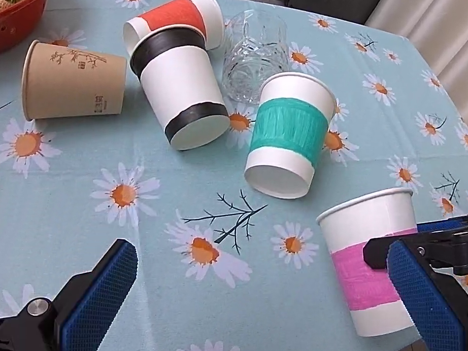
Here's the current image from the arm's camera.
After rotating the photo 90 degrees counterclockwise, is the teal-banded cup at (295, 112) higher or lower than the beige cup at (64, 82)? higher
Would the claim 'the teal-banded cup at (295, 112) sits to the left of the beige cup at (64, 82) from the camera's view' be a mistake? yes
